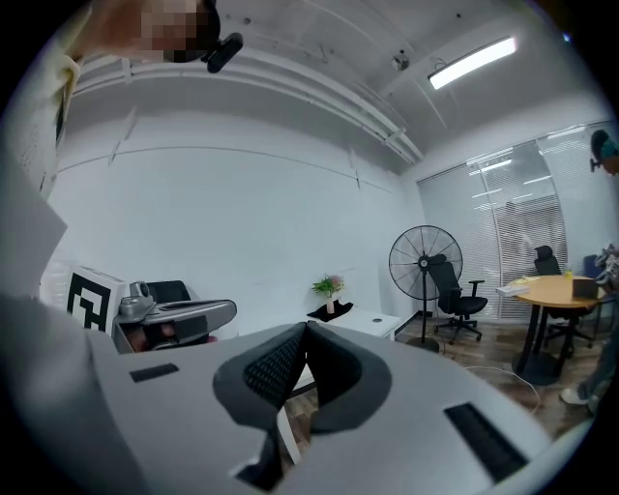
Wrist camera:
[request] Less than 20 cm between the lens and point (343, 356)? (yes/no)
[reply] Yes
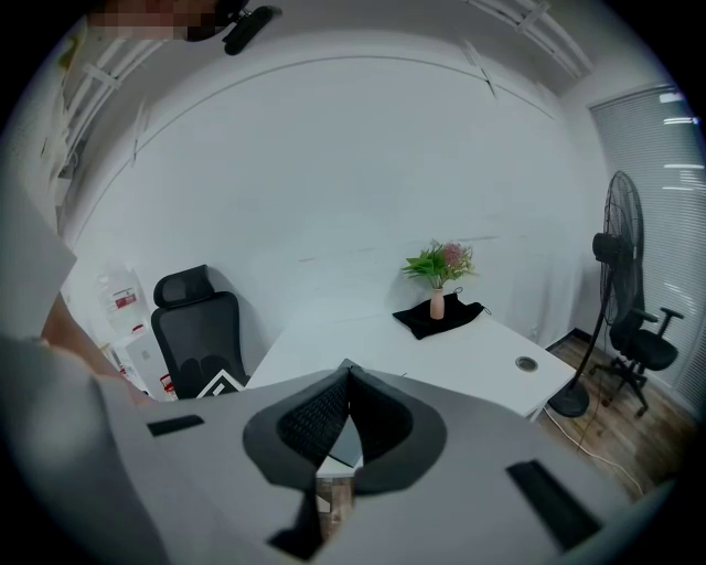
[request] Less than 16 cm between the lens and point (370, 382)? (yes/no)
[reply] Yes
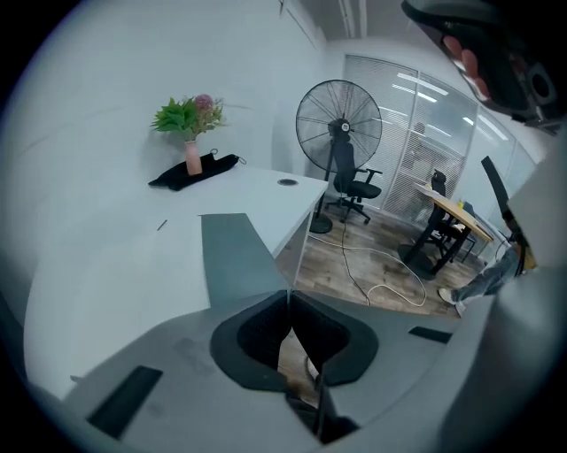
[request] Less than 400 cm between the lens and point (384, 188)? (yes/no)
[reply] Yes
